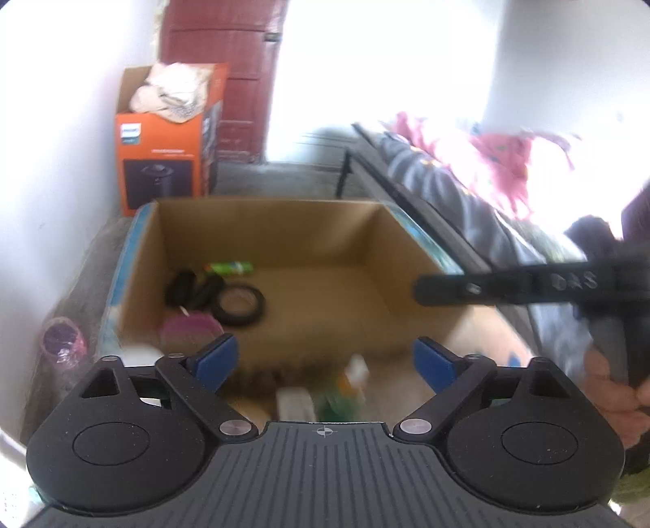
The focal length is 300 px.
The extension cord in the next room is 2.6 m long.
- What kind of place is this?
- A room in a home
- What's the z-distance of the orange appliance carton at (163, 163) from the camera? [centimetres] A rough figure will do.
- The orange appliance carton at (163, 163) sits about 112 centimetres away.
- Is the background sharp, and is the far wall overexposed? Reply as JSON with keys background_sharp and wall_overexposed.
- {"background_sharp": false, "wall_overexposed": true}
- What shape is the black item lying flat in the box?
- It is a round ring.
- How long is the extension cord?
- 2.6 m
